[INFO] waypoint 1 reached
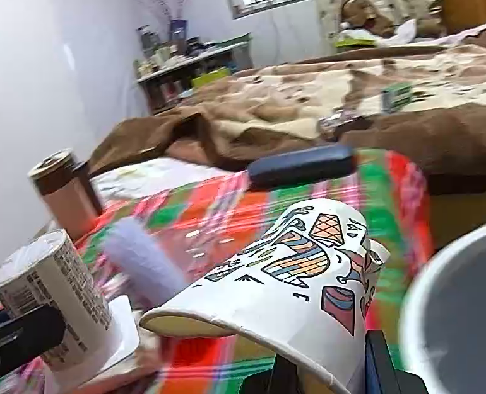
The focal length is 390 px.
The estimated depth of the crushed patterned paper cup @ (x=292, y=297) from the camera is 9.4cm.
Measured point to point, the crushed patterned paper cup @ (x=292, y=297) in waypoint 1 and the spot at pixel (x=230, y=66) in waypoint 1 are 256.7cm apart.
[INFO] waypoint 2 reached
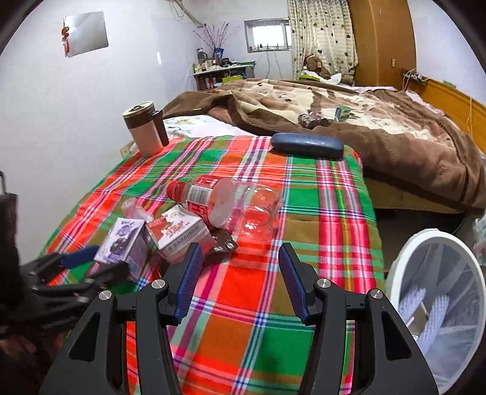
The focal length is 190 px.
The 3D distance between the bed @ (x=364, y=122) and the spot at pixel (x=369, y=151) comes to 30.6cm.
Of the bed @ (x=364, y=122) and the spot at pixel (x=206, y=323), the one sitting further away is the bed @ (x=364, y=122).
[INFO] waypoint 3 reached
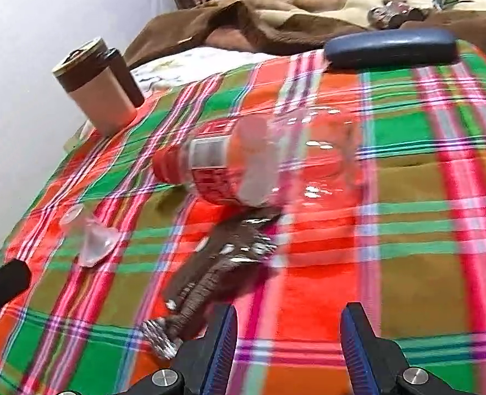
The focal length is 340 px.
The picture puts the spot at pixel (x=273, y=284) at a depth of 18.0cm.
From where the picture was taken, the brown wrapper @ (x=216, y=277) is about 17.9cm away.
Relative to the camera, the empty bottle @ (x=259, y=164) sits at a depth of 19.7cm.
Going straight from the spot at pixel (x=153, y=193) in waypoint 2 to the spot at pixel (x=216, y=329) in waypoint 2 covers 24.9cm.
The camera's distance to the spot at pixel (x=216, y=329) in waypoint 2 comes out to 13.9cm.
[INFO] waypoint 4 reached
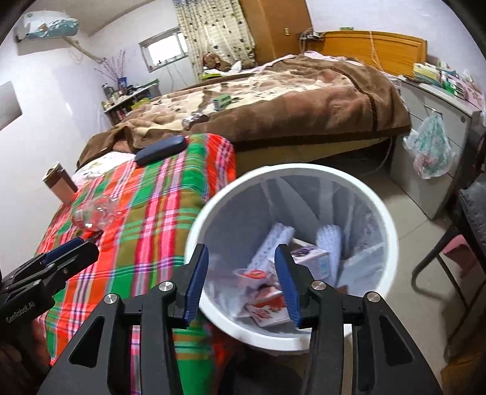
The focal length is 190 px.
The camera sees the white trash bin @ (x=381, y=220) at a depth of 17.6cm.
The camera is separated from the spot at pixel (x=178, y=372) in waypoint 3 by 7.7cm.
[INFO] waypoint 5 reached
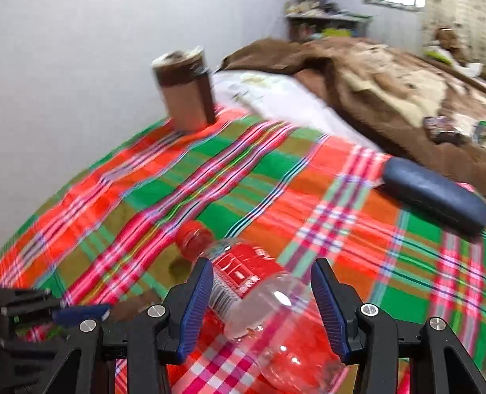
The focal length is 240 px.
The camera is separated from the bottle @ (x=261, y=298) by 12.6cm.
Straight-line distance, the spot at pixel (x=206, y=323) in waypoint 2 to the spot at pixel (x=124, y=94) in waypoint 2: 166.3cm.
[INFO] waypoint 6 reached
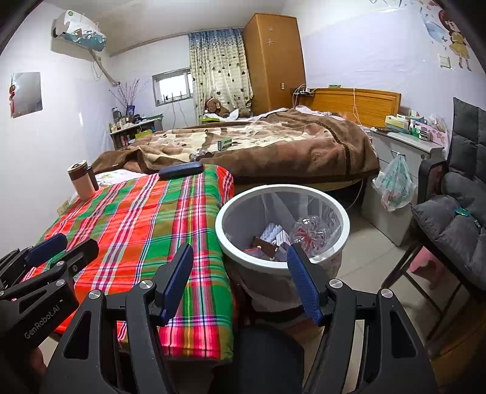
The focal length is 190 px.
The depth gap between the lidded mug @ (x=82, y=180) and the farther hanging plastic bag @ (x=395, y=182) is 17.9cm.
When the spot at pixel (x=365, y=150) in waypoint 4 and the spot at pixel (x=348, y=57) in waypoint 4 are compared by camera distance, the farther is the spot at pixel (x=348, y=57) in waypoint 4.
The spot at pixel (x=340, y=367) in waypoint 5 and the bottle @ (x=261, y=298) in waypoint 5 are 8.3cm apart.
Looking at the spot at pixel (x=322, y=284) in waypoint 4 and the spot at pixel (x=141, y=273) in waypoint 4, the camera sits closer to the spot at pixel (x=322, y=284) in waypoint 4.
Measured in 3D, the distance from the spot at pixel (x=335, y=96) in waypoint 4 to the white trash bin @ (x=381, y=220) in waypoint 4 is 67.0cm.
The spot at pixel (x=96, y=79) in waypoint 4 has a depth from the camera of 164.1cm.
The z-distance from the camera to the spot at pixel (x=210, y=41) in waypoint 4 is 192.5cm.
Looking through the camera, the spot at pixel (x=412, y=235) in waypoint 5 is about 19.4cm away.
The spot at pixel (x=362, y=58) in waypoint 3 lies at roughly 31.9cm from the camera.
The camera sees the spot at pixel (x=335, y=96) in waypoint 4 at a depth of 63.5cm.
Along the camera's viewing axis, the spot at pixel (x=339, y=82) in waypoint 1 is 122.9cm out.
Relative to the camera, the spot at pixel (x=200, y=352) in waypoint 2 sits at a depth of 12.2cm.
